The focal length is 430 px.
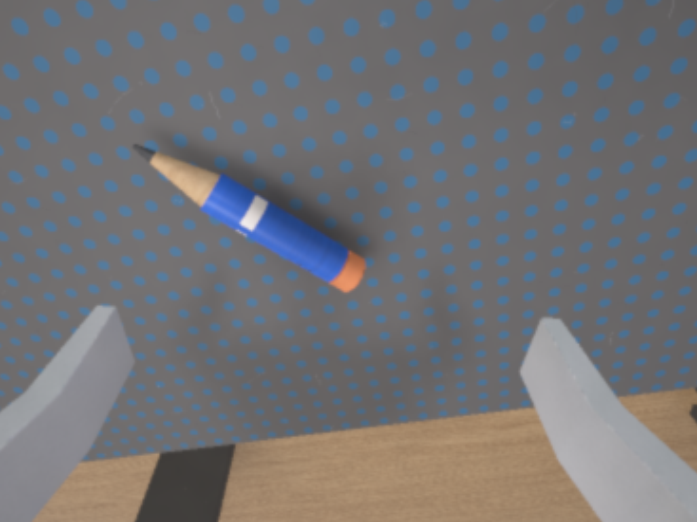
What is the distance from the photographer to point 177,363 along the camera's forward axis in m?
0.248

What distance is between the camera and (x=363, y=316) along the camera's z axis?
227 mm

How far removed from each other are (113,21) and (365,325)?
6.77 inches

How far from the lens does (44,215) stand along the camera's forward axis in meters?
0.190

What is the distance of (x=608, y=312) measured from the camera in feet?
0.741

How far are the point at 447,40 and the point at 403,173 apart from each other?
5.2 centimetres

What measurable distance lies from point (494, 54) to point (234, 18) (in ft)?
0.305

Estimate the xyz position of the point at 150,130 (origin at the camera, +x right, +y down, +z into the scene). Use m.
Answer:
(-0.079, -0.053, 0.167)

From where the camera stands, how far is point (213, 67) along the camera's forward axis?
0.154 meters

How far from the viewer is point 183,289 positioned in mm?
215

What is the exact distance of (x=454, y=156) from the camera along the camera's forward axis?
0.574ft

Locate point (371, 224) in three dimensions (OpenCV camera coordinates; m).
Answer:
(0.010, -0.017, 0.194)

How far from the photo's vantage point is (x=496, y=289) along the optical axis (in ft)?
0.710
